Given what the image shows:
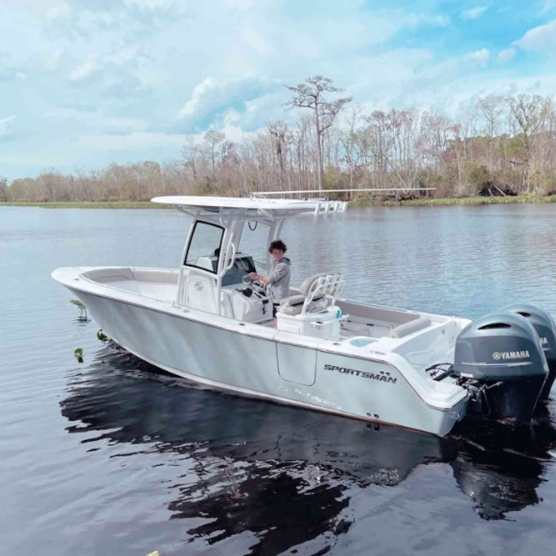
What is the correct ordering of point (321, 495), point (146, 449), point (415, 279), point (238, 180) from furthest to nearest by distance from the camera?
point (238, 180) → point (415, 279) → point (146, 449) → point (321, 495)

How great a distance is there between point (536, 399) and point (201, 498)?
11.5 feet

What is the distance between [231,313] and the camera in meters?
7.74

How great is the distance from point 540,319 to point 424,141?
232 ft

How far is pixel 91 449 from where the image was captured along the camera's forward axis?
21.7ft

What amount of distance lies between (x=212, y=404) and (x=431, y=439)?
289 centimetres

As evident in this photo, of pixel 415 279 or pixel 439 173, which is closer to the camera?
pixel 415 279

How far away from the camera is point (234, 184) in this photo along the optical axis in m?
68.1

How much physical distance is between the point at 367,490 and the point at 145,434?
286 centimetres

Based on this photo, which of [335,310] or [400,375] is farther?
[335,310]

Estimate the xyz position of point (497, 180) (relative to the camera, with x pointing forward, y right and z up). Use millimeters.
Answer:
(60969, 23443, 10408)

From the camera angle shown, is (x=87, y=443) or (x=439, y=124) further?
(x=439, y=124)

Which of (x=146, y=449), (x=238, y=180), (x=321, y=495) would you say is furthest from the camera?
(x=238, y=180)

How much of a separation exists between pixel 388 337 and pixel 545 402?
7.49 feet

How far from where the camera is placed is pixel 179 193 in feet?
246

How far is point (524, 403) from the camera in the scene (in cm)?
584

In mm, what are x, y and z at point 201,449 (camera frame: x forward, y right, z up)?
(6492, -873, -1945)

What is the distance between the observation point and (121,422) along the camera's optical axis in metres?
7.31

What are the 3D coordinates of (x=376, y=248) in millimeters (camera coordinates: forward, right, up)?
(23281, 4020, 1184)

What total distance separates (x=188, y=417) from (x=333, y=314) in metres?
2.28

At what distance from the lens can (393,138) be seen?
7269cm

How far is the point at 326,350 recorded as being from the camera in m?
6.43

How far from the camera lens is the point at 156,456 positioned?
20.9ft
